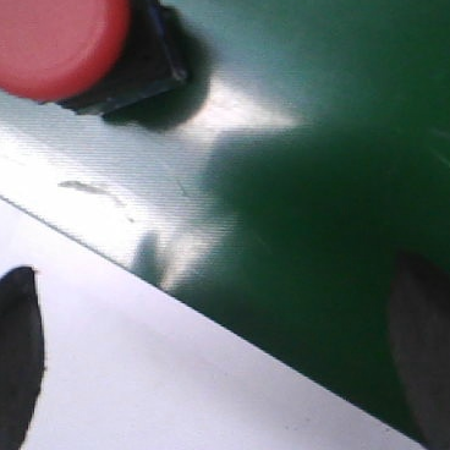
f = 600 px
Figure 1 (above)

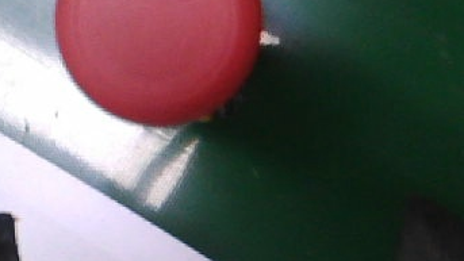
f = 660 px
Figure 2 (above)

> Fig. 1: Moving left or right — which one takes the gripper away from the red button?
right
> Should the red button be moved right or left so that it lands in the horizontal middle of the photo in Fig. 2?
right
